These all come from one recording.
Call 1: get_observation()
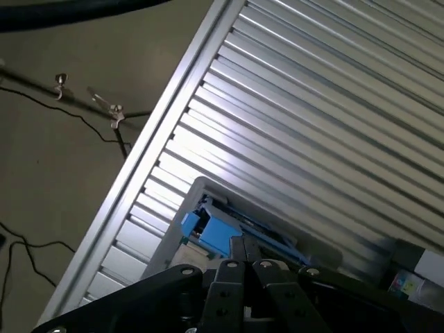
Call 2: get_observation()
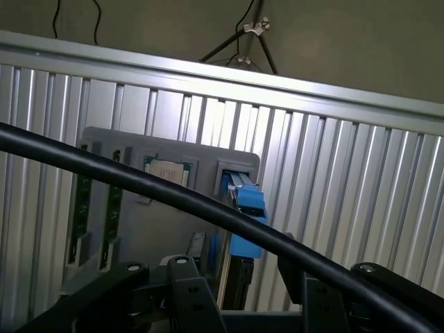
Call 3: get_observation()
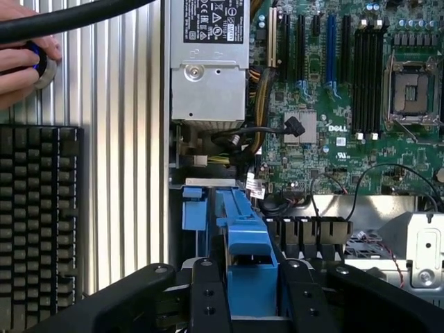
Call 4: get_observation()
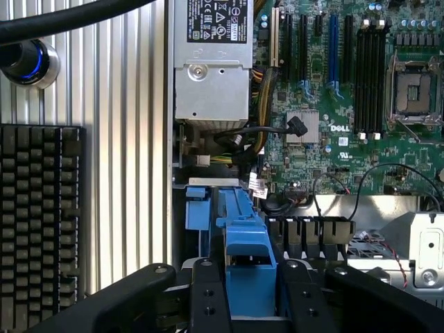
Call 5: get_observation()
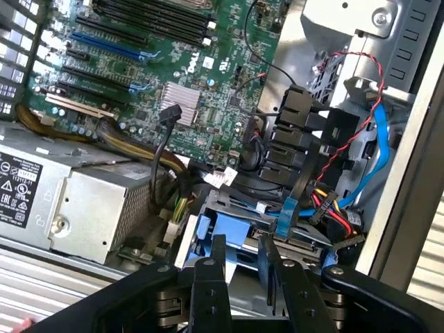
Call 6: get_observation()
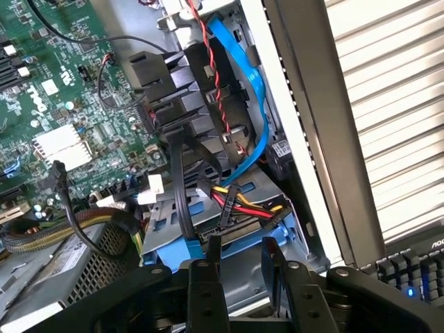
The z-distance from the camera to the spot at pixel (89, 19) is 11 inches.
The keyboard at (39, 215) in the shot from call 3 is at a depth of 15 inches.
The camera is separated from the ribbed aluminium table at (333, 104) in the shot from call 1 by 14 inches.
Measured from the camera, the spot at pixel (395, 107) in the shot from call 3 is 15 inches away.
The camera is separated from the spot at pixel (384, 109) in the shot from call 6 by 14 inches.
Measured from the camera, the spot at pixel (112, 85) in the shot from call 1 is 50 inches away.
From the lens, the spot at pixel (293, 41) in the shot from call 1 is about 14 inches away.
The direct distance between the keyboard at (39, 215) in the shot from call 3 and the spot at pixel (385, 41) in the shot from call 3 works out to 21 inches.
